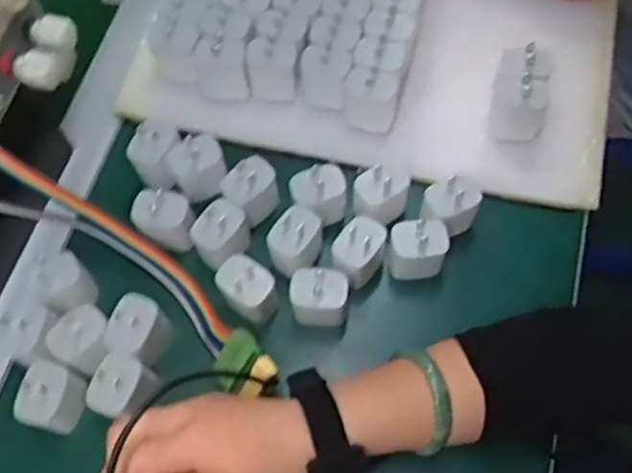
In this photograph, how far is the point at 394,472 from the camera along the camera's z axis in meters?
0.487

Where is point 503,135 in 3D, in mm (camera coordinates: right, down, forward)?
(152, -82, 555)

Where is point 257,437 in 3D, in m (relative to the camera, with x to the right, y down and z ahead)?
(-0.034, 0.118, 0.404)

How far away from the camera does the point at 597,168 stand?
54.3 cm

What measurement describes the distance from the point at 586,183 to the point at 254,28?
0.297 meters

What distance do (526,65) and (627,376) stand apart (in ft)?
0.800

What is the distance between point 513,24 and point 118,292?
16.13 inches

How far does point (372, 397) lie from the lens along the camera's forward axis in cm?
42.4

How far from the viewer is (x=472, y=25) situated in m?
0.618

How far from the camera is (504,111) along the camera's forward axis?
0.531 metres

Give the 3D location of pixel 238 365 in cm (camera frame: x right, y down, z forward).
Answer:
(-5.4, 9.0, 48.2)

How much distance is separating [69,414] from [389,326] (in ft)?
0.800

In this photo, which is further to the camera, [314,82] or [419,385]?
[314,82]

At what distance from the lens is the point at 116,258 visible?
1.755 feet

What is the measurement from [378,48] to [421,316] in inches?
8.45

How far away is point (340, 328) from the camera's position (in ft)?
1.707

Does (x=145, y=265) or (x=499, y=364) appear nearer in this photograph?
(x=499, y=364)

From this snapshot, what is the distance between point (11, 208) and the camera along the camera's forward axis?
477mm

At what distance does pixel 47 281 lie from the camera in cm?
48.3

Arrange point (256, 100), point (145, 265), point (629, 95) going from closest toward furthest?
point (145, 265), point (256, 100), point (629, 95)

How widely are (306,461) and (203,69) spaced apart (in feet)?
1.092

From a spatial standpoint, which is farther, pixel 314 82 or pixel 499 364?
pixel 314 82

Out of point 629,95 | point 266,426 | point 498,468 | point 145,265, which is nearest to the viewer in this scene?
point 266,426
